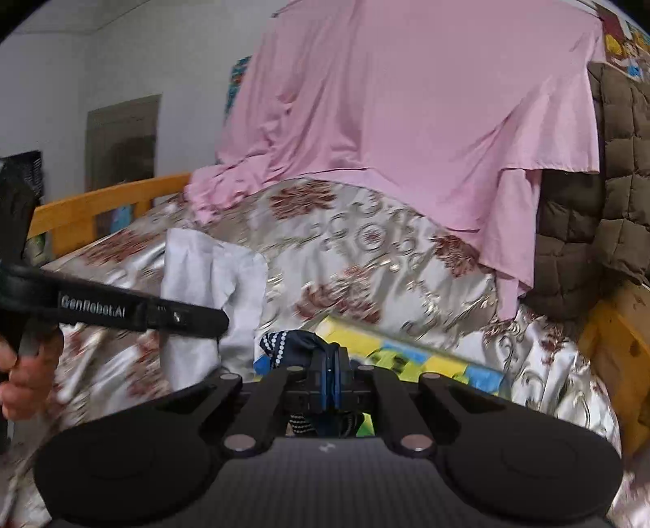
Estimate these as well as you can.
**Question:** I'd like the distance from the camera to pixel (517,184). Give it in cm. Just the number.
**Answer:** 53.5

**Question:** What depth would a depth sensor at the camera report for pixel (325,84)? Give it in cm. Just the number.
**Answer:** 86.6

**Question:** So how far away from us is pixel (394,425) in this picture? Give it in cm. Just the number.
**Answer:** 6.2

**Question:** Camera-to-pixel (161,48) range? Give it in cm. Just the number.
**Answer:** 104.5

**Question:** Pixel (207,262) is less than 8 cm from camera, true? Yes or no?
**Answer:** no

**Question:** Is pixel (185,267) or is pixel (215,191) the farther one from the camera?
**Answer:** pixel (215,191)

